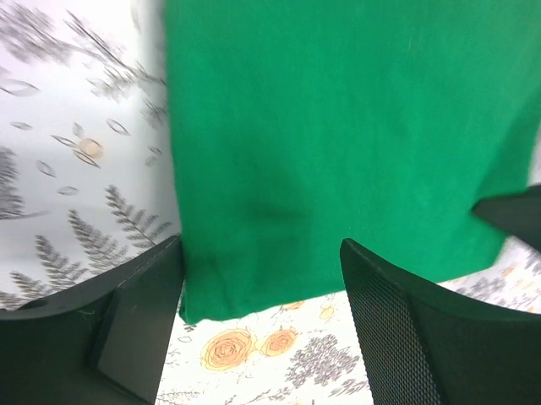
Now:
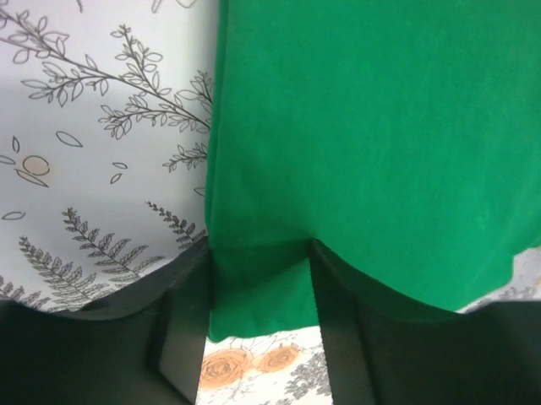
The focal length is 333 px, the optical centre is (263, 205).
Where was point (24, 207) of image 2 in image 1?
[78, 184]
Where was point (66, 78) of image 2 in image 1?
[121, 80]
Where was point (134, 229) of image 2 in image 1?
[162, 207]
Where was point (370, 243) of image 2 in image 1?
[355, 223]
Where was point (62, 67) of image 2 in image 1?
[119, 72]
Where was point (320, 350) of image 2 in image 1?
[316, 335]
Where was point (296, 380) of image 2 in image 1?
[294, 367]
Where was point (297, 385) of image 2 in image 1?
[296, 372]
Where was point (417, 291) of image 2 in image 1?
hidden
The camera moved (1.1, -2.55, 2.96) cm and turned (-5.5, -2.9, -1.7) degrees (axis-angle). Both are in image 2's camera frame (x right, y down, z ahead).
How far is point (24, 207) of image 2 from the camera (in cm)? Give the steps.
Same point in image 1: (78, 184)
Lens distortion: small
With the camera's turn undone = (78, 184) rotated by (5.5, 2.9, 1.7) degrees = (99, 147)
Shift in x = 99 - 24 = 75 px
Pixels from centre = 99 - 263 = -164 px
Depth = (focal length * move right - pixels from centre * move ahead) / shift = (333 * 1.1 - (-164) * 2.96) / 75 = (366.3 - (-485.44)) / 75 = 851.74 / 75 = 11.4 cm
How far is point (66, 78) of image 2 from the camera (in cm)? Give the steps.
Same point in image 1: (121, 80)
Lens distortion: small
With the camera's turn undone = (121, 80) rotated by (5.5, 2.9, 1.7) degrees = (139, 41)
Shift in x = 139 - 66 = 73 px
Pixels from centre = 139 - 263 = -124 px
Depth = (focal length * move right - pixels from centre * move ahead) / shift = (333 * 1.1 - (-124) * 2.96) / 73 = (366.3 - (-367.04)) / 73 = 733.34 / 73 = 10.0 cm
